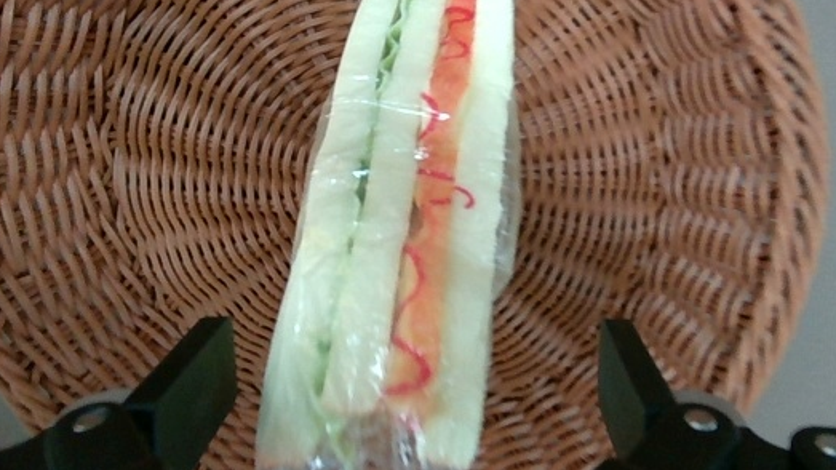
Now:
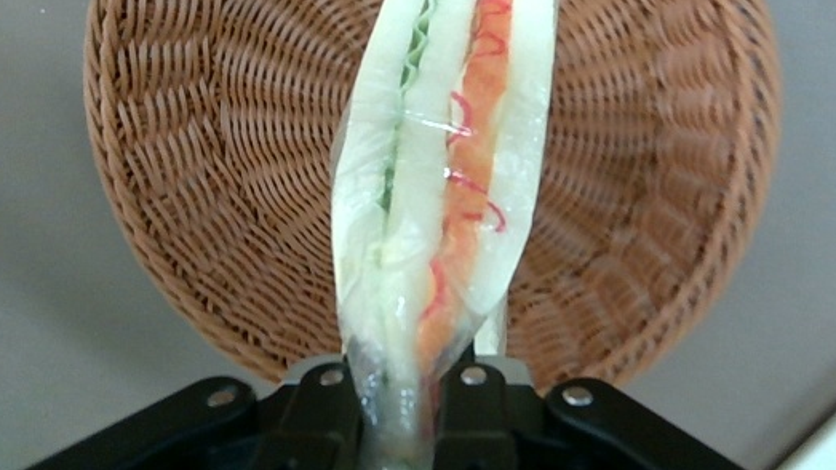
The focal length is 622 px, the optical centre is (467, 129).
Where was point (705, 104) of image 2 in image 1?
[728, 188]
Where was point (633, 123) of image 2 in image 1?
[633, 203]
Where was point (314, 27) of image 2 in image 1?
[243, 64]
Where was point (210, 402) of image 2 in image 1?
on the gripper
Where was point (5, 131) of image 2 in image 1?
out of view
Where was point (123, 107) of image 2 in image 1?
out of view
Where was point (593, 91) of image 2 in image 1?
[589, 163]
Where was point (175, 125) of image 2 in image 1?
[47, 178]
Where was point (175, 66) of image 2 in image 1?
[52, 102]
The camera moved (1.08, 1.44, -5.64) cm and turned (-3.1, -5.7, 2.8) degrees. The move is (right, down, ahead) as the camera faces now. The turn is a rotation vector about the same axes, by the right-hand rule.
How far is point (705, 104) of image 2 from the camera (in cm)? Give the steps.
Match in image 1: (728, 188)
Lens distortion: small
With the camera's turn undone = (728, 188) rotated by (3.1, 5.7, -2.8) degrees = (805, 141)
Disparity in x = 805 - 705 = 100 px
Pixels from centre = 805 - 467 = 338 px
Depth = (focal length × move right - pixels from centre × move ahead) / disparity = (622 × 1.08 - 338 × (-5.64)) / 100 = (671.76 - (-1906.32)) / 100 = 2578.08 / 100 = 25.8 cm
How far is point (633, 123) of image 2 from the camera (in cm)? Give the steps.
Match in image 1: (633, 203)
Lens distortion: small
With the camera's turn undone = (633, 203) rotated by (3.1, 5.7, -2.8) degrees = (703, 161)
Disparity in x = 703 - 633 = 70 px
Pixels from centre = 703 - 467 = 236 px
Depth = (focal length × move right - pixels from centre × move ahead) / disparity = (622 × 1.08 - 236 × (-5.64)) / 70 = (671.76 - (-1331.04)) / 70 = 2002.8 / 70 = 28.6 cm
